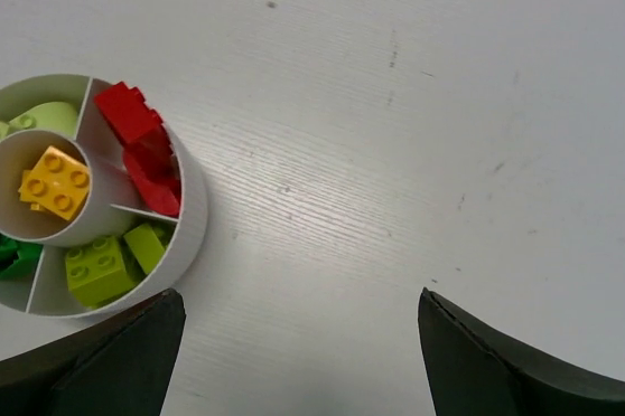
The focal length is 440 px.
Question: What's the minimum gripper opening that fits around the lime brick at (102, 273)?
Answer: 39 mm

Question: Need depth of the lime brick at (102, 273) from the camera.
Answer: 254 mm

